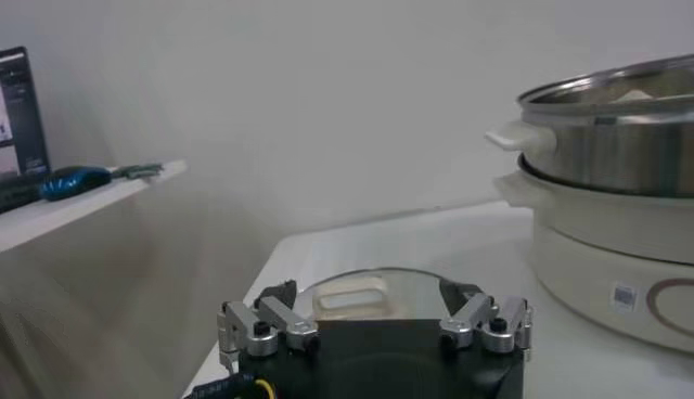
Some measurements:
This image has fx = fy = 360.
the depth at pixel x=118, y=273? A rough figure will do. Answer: That's 86 centimetres.
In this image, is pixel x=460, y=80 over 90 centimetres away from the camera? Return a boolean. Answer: False
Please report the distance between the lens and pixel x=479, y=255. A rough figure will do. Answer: 53 centimetres or so.
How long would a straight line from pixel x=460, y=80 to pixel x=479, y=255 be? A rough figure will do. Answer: Around 32 centimetres.
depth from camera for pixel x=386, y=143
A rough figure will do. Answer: Maybe 69 centimetres.
